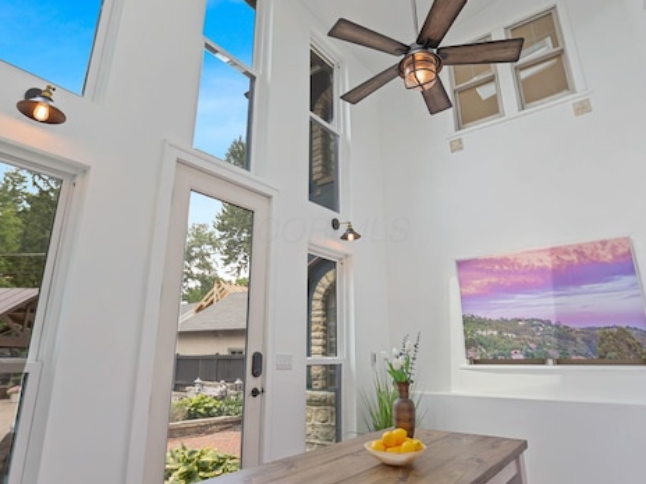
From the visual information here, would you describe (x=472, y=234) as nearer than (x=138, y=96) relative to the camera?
No

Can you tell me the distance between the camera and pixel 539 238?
4.04 meters

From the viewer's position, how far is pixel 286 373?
340 centimetres

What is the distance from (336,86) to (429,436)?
4.11 meters

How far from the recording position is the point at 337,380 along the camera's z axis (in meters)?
4.16

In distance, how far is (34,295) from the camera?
7.03 ft

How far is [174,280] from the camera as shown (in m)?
2.76

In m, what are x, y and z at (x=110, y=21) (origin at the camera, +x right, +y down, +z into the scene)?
(-1.39, -1.44, 2.62)

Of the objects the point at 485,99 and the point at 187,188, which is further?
the point at 485,99

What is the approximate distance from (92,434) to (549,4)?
5.73 meters

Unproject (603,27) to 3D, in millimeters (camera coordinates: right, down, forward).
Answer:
(2849, -2191, 4122)

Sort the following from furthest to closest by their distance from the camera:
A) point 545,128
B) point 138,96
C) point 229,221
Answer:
point 545,128
point 229,221
point 138,96

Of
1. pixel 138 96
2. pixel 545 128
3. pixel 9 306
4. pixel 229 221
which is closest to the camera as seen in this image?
pixel 9 306

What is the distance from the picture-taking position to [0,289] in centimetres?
204

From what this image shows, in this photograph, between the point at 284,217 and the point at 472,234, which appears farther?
the point at 472,234

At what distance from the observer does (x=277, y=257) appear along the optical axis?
355 cm

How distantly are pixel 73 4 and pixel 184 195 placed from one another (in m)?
1.36

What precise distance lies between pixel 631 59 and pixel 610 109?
1.73ft

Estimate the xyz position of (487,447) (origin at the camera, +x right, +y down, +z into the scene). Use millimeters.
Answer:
(828, 1029, 2104)

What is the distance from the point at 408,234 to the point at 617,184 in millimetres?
2075

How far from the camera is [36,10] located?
93.2 inches

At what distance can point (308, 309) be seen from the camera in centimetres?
387

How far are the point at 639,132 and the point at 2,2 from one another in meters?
4.90
